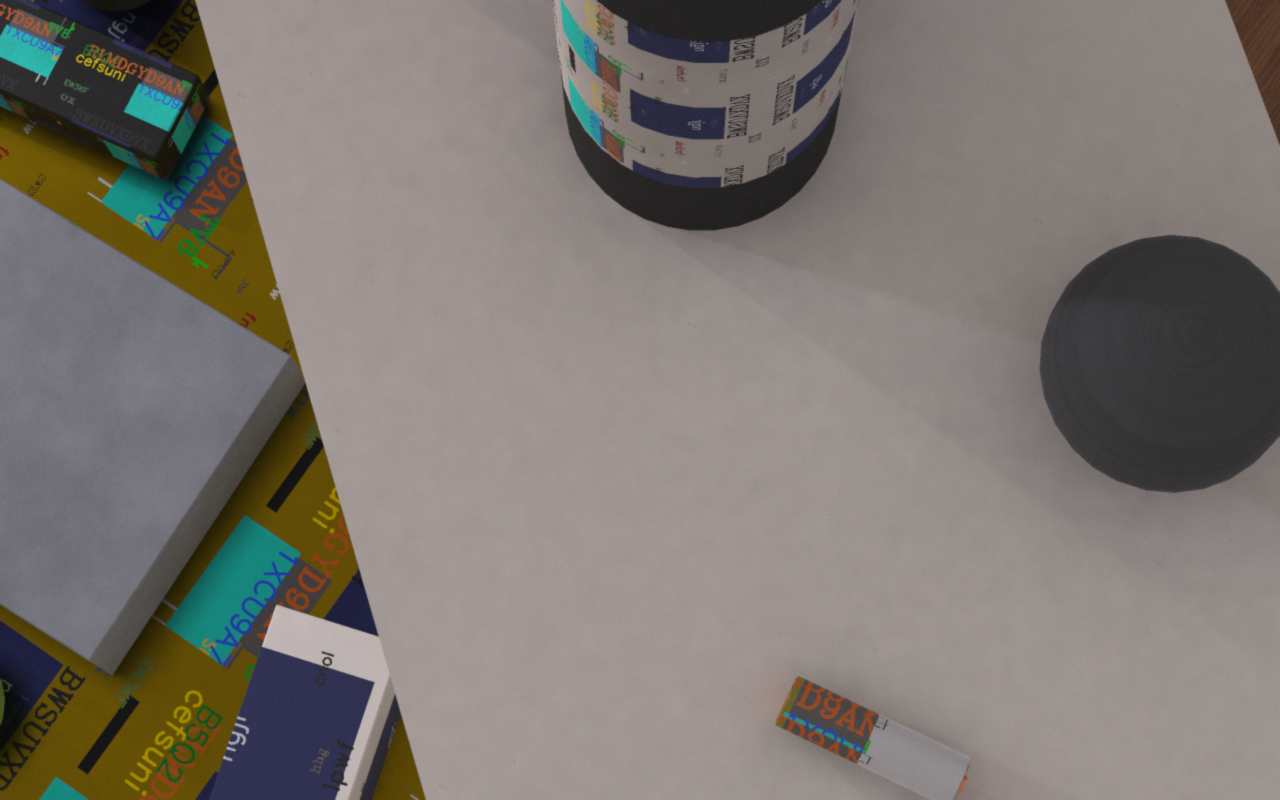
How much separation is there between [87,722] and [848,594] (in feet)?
2.322

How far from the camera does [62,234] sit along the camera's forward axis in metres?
1.356

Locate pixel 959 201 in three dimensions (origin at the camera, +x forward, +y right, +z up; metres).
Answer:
(0.764, 0.088, 0.055)

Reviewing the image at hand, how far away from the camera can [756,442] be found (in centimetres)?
74.9

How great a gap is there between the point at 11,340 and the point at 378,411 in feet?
2.090

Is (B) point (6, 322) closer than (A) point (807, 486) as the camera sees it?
No

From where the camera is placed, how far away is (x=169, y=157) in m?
1.406

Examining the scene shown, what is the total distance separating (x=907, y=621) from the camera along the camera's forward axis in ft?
2.422

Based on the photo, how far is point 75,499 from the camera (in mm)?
1326

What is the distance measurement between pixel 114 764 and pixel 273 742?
4.70 inches

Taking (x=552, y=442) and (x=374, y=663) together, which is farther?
(x=374, y=663)

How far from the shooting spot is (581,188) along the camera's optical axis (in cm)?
76.6

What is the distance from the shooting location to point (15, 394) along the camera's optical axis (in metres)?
1.338

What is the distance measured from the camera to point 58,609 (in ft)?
4.314

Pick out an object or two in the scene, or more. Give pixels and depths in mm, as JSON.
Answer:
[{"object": "battery", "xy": [873, 741], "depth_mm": 717}]

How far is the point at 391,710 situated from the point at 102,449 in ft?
0.614

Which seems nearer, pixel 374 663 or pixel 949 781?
pixel 949 781

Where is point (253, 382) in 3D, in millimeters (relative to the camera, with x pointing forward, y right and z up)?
(1338, -187, 8)
